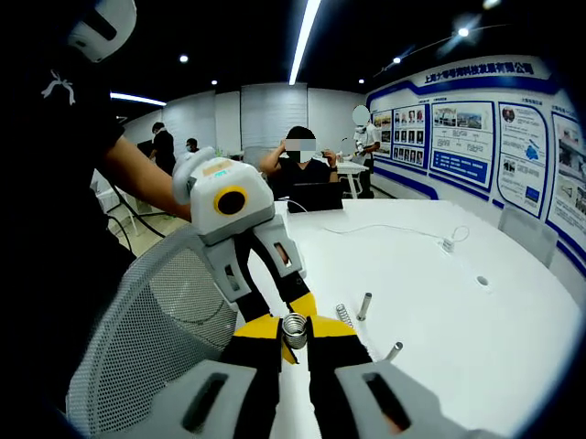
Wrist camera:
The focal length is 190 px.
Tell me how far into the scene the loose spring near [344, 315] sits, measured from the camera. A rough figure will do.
0.3 metres.
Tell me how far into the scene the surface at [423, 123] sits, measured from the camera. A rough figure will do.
2.2 metres.
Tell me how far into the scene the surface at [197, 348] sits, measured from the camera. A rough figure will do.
0.2 metres.
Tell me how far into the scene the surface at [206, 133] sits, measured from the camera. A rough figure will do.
4.0 metres.
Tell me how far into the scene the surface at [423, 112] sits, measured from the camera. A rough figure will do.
2.1 metres.
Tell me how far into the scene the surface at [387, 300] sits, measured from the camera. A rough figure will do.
0.3 metres.
